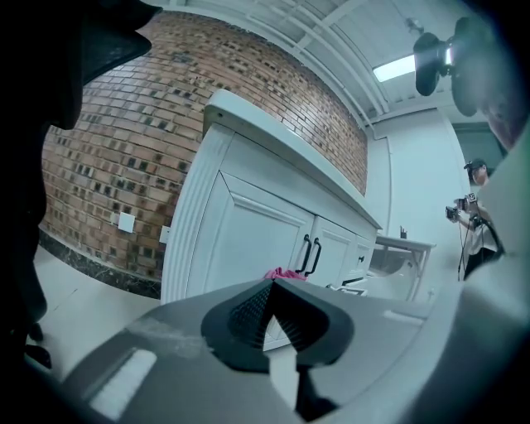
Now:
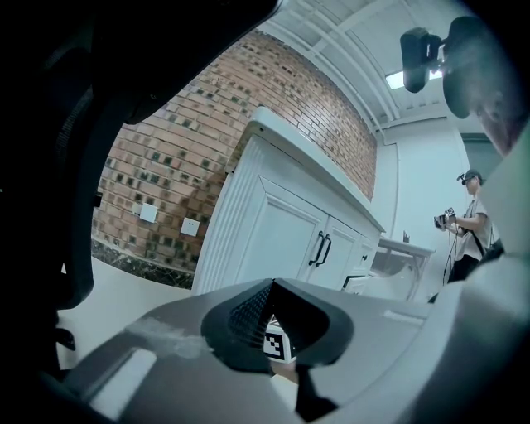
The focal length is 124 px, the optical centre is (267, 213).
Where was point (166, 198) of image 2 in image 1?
[142, 206]
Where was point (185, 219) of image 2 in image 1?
[164, 228]
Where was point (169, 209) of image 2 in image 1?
[146, 217]
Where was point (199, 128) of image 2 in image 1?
[175, 129]
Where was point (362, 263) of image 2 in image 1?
[359, 265]
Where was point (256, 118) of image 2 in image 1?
[213, 102]
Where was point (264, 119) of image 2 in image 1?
[224, 103]
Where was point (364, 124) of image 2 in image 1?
[353, 119]
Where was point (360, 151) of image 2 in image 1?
[350, 146]
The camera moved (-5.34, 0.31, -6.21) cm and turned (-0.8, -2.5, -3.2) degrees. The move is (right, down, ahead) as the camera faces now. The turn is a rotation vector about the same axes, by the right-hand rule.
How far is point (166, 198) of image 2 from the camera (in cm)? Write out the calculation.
In image 1: (142, 206)
Lens distortion: too large to triangulate
Estimated depth ≈ 54.8 cm
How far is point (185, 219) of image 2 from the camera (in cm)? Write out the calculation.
In image 1: (164, 228)
Lens distortion: too large to triangulate
Estimated depth ≈ 60.1 cm
